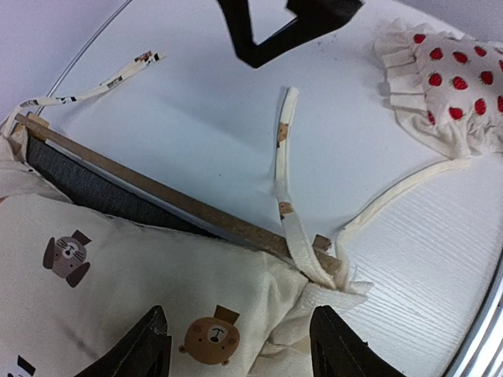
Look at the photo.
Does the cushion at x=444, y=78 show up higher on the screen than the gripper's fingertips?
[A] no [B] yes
B
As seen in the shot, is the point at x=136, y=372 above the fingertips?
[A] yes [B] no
B
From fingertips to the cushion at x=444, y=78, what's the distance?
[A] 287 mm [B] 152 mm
A
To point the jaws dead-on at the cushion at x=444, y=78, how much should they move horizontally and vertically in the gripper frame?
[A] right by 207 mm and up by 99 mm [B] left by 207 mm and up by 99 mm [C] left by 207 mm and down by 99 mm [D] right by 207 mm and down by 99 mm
A
